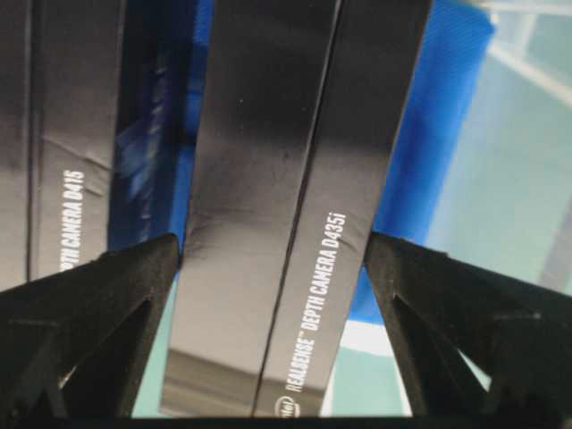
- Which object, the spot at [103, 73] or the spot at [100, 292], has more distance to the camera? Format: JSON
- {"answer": "spot at [103, 73]"}
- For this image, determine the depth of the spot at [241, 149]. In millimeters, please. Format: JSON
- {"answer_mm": 145}
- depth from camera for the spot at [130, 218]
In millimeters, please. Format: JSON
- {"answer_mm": 199}
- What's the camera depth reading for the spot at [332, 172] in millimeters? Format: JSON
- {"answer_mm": 146}
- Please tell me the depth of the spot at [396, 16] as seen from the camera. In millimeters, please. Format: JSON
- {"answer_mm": 131}
